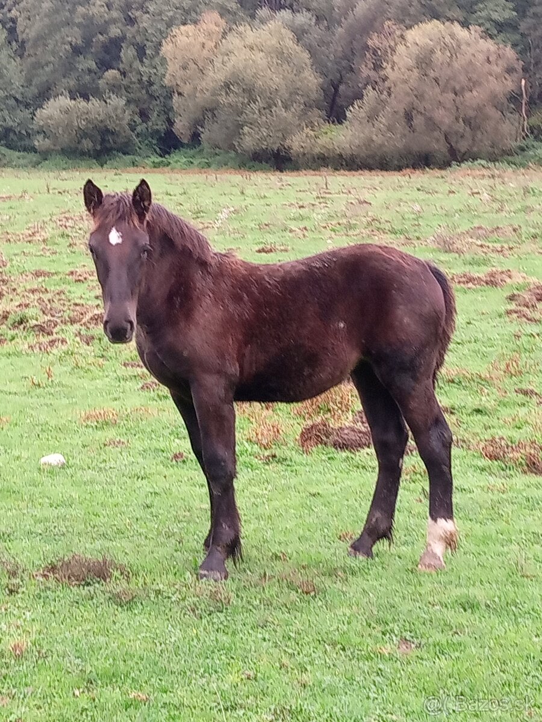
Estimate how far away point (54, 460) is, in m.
7.781
